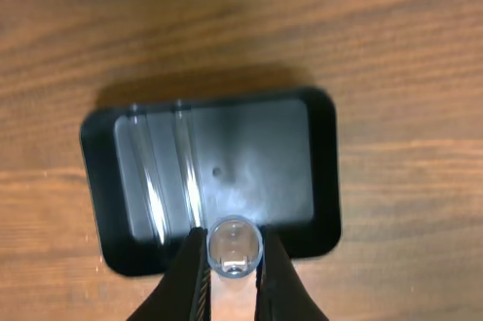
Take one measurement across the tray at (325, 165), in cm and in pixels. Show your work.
Real size ≈ 18.4 cm
Opposite edges: (91, 195), (338, 169)
Size in pixels = √((338 − 91)² + (195 − 169)²) = 248 px
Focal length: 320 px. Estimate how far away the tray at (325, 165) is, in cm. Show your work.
Depth = focal length × real size ÷ size in pixels = 320 × 18.4 ÷ 248 = 23.7 cm
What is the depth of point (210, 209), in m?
0.275
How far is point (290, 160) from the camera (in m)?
0.270
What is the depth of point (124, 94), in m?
0.262
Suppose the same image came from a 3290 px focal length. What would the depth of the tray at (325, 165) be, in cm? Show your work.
Depth = focal length × real size ÷ size in pixels = 3290 × 18.4 ÷ 248 = 244.1 cm
